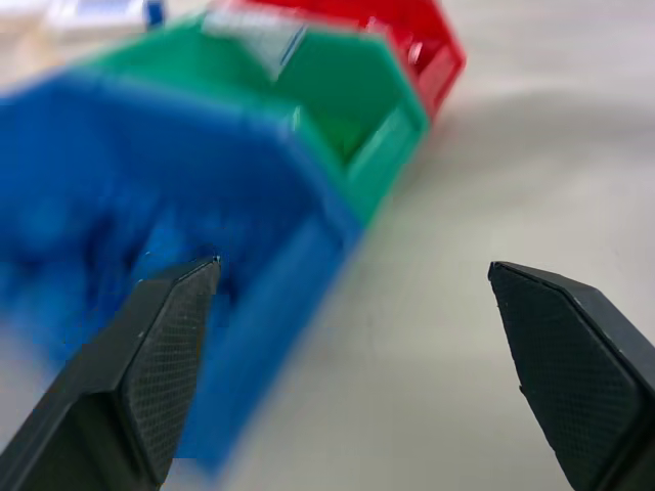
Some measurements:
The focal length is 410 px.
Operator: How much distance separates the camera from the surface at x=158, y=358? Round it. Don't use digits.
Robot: seven centimetres
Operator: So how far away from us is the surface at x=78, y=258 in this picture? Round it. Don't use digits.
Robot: twenty centimetres
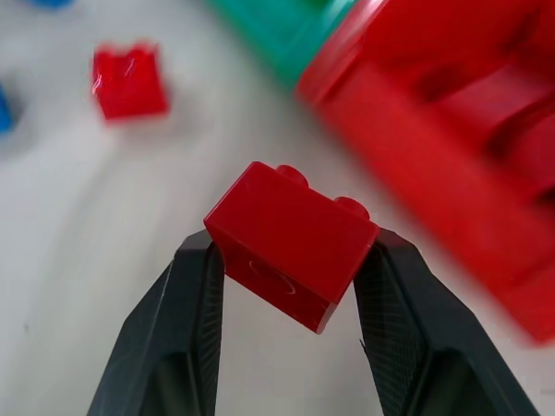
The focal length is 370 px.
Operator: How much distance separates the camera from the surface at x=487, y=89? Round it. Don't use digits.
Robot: fourteen centimetres
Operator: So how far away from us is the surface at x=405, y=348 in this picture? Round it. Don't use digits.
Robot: six centimetres
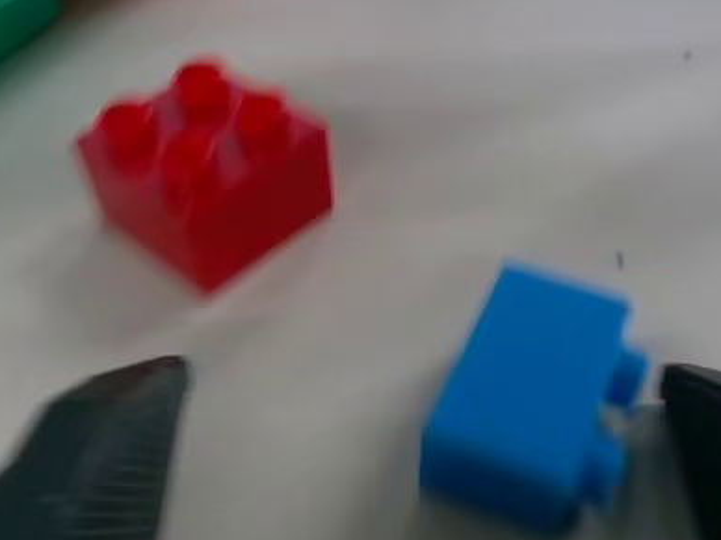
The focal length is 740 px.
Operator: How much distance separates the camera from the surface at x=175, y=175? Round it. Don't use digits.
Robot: twelve centimetres
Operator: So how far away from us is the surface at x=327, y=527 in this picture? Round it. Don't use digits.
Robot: nine centimetres
